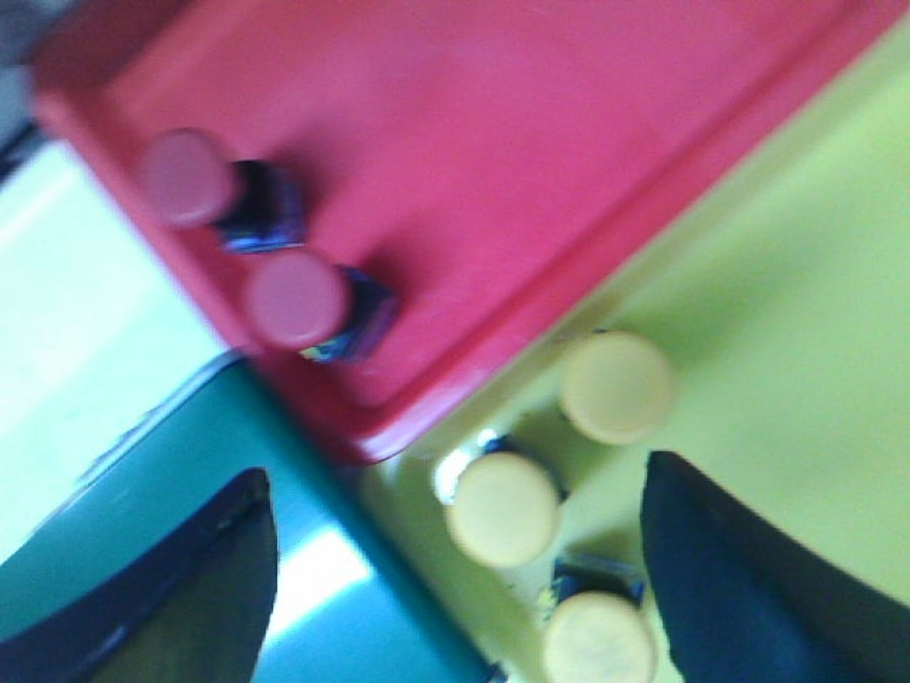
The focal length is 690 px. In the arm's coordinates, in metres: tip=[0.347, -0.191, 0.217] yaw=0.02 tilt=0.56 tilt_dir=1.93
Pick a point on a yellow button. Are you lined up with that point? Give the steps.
Yellow button: pixel (617, 377)
Going straight down, the gripper lands at: (536, 477)
Error right in the picture ≈ 0.029 m
Error up in the picture ≈ 0.032 m
Picture right, in the arm's axes = (cos(yaw), sin(yaw)) = (cos(0.02), sin(0.02)) = (1.000, 0.020)
Picture up, in the arm's axes = (-sin(yaw), cos(yaw)) = (-0.020, 1.000)
Move = error right × picture right + error up × picture up = 0.029 × (1.000, 0.020) + 0.032 × (-0.020, 1.000) = (0.028, 0.033) m
New position = tip + move = (0.347, -0.191) + (0.028, 0.033) = (0.375, -0.158) m
Length of the move = √(0.028² + 0.033²) = 0.043 m
Lined up (within 0.02 m)? 0.043 ≥ 0.02, so no
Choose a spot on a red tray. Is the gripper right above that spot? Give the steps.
Red tray: pixel (488, 152)
Going straight down, the gripper lands at: (536, 477)
Error right in the picture ≈ -0.021 m
Error up in the picture ≈ 0.143 m
Picture right, in the arm's axes = (cos(yaw), sin(yaw)) = (cos(0.02), sin(0.02)) = (1.000, 0.020)
Picture up, in the arm's axes = (-sin(yaw), cos(yaw)) = (-0.020, 1.000)
Move = error right × picture right + error up × picture up = -0.021 × (1.000, 0.020) + 0.143 × (-0.020, 1.000) = (-0.024, 0.143) m
New position = tip + move = (0.347, -0.191) + (-0.024, 0.143) = (0.323, -0.048) m
Length of the move = √((-0.024)² + 0.143²) = 0.145 m
Lined up (within 0.02 m)? 0.145 ≥ 0.02, so no
